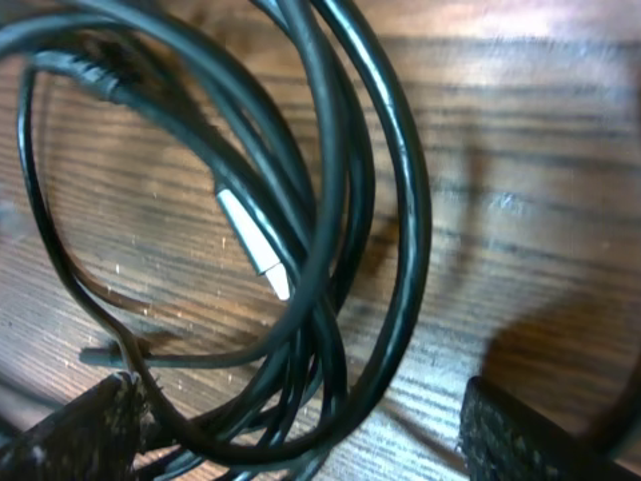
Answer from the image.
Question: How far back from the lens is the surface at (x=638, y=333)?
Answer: 0.087 m

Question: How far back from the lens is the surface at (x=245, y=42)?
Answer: 0.119 m

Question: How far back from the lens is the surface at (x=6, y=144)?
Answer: 0.181 m

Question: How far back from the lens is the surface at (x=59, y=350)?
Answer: 0.185 m

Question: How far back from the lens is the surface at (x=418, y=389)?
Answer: 0.110 m

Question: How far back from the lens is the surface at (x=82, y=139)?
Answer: 0.157 m

